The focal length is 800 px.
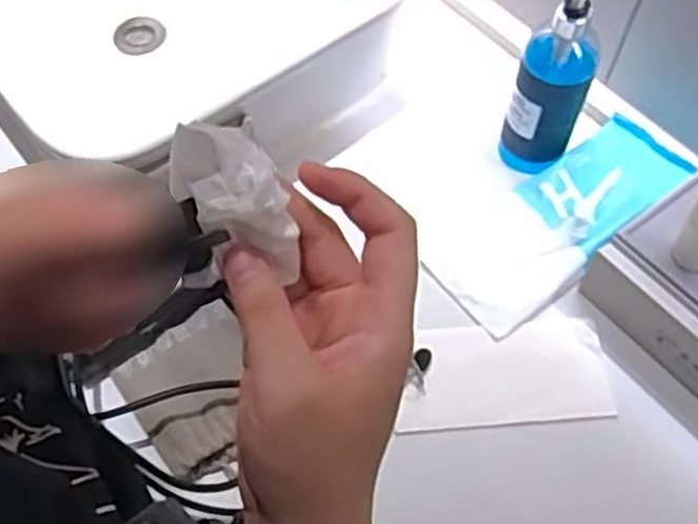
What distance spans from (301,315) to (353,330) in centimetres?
2.9

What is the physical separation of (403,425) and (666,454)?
0.662 ft

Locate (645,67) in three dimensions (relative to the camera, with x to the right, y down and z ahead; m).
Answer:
(0.264, -0.173, 0.761)

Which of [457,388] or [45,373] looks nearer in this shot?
[45,373]

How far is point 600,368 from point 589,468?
3.30 inches

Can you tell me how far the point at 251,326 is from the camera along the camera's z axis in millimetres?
282

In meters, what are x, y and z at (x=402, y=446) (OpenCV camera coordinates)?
(0.042, 0.147, 0.633)

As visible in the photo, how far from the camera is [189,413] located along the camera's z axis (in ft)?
2.063

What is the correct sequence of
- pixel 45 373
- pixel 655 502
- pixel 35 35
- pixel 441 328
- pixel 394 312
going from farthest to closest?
pixel 35 35, pixel 441 328, pixel 655 502, pixel 45 373, pixel 394 312

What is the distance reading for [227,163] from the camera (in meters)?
0.287

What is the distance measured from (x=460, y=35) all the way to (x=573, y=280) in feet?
0.930

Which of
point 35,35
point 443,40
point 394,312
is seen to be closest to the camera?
point 394,312

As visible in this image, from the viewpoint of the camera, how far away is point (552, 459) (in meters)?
0.635

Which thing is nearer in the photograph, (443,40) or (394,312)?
(394,312)

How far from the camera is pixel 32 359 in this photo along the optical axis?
0.438 metres

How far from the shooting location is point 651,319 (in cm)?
65.8

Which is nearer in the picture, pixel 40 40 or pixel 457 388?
pixel 457 388

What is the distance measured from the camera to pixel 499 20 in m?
0.834

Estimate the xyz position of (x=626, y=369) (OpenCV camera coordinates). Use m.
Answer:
(0.223, 0.089, 0.665)

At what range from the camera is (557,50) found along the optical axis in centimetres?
68.7

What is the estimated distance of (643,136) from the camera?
0.767m

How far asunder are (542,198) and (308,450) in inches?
20.37

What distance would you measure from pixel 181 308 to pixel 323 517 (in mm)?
410
